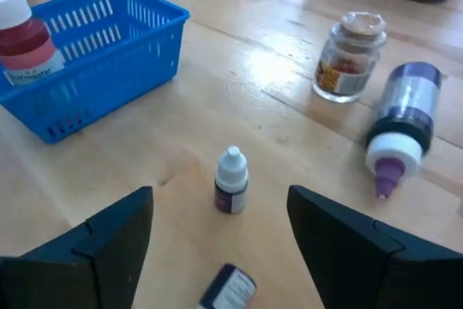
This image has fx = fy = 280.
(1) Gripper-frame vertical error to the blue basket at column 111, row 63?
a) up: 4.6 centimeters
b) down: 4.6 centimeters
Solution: a
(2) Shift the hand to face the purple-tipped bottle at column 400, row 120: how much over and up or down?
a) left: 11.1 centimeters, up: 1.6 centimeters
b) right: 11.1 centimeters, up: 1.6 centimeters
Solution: b
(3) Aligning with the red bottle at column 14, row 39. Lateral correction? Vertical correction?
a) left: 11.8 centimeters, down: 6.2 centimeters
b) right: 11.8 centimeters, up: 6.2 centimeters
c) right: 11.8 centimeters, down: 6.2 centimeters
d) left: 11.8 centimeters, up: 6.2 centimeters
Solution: d
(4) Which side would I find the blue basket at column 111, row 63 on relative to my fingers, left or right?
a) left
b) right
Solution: a
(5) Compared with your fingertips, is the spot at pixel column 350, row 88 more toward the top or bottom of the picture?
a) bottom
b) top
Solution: b
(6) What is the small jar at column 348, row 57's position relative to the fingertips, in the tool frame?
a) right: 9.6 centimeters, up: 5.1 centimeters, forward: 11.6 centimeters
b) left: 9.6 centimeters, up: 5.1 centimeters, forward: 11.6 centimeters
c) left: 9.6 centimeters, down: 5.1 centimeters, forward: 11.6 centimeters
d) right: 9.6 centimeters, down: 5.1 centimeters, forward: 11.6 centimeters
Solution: a
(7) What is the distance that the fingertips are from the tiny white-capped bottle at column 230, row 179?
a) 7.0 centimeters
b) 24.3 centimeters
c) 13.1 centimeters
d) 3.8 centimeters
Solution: d
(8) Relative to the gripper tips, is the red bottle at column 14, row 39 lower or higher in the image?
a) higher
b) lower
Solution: a
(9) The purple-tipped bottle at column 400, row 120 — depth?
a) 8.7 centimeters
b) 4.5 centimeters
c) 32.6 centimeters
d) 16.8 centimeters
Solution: d
